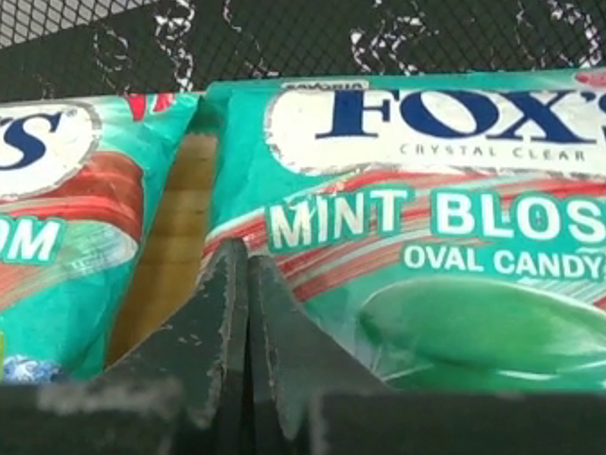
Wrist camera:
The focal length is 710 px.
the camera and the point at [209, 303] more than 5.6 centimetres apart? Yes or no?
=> Yes
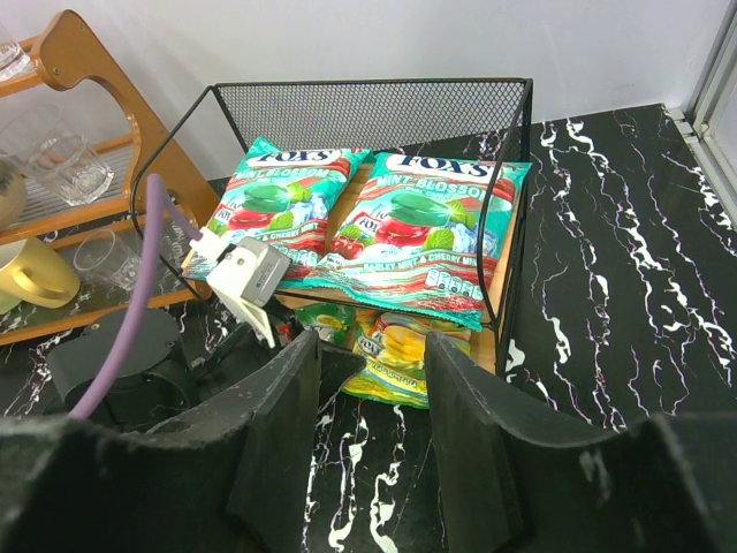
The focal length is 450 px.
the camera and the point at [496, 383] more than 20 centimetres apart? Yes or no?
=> No
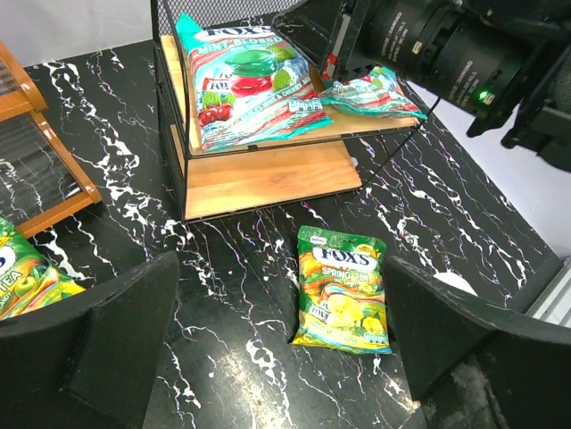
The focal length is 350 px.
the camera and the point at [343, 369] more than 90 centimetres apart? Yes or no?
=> No
